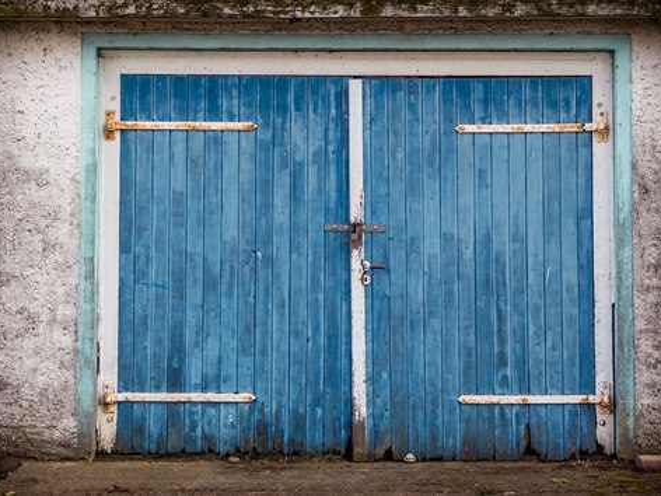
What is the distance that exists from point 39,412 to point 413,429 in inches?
82.3

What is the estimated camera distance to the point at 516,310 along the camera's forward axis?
5.84 meters

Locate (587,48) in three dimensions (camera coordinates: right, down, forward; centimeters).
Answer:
(144, -112, 582)

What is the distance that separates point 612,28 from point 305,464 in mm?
2987

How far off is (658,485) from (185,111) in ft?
10.7

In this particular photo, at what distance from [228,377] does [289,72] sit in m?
1.76

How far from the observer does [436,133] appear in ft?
19.3

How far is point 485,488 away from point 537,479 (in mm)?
339

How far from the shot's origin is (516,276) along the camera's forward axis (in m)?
5.84

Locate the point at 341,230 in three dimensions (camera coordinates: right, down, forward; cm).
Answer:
(6, -10, 584)

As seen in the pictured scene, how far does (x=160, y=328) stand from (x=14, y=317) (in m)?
0.80

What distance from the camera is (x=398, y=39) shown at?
579 cm

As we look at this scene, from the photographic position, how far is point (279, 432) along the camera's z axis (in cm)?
583

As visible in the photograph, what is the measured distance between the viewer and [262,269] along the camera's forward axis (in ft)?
19.2

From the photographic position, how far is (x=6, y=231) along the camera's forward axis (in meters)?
5.75

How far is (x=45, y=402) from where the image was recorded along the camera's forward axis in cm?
572

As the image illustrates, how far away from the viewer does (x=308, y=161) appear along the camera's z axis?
231 inches

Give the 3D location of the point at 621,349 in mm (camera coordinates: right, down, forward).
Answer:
(1623, 567, 5783)
